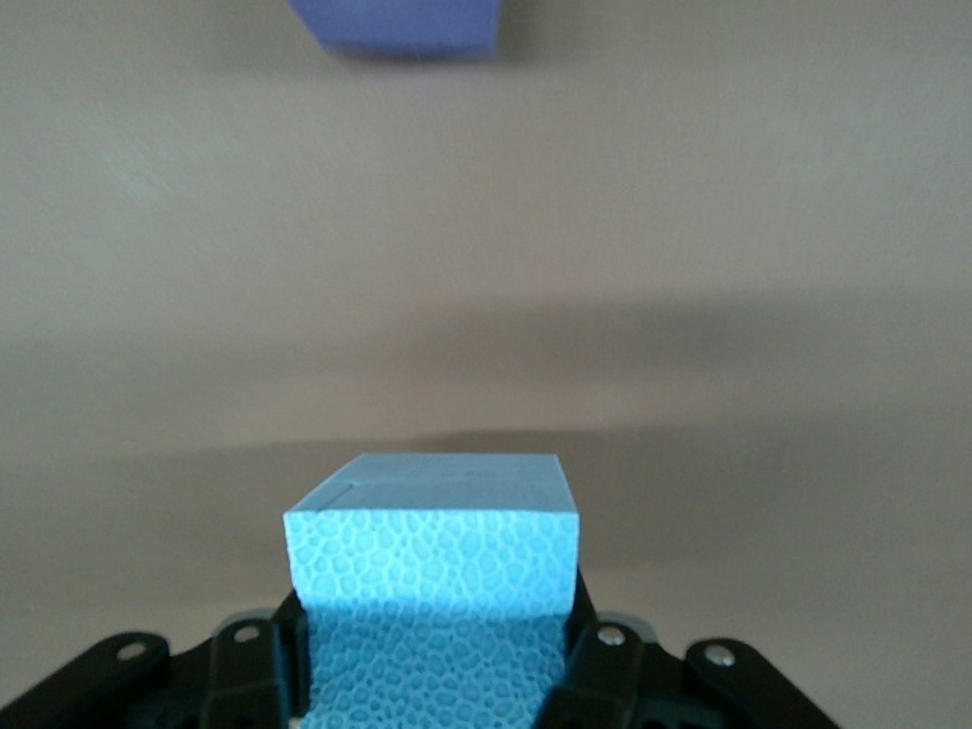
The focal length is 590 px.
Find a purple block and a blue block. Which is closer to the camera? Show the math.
Purple block: pixel (403, 25), depth ~ 17.2 cm
Blue block: pixel (433, 555), depth ~ 12.5 cm
Compare the depths: 12.5 < 17.2
Answer: blue block
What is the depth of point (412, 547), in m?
0.125
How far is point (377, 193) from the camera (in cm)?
21.2
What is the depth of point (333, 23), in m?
0.173
